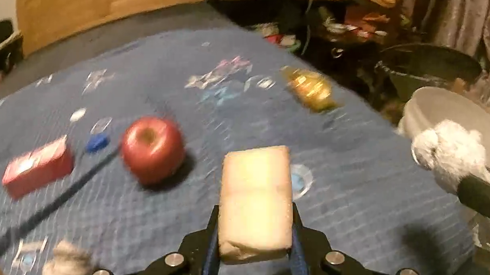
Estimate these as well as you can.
Input: Point to the red apple.
Output: 153,149
Input: Grasp planning: width of the pale tan wrapped block at 256,198?
Output: about 3.2 centimeters
Input: Find a blue bedspread and give the pixel.
Output: 354,210
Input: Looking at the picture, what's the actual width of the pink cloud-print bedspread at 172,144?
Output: pink cloud-print bedspread not visible
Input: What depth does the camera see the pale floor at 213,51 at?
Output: pale floor not found
Input: Point to the gold foil wrapper.
Output: 312,89
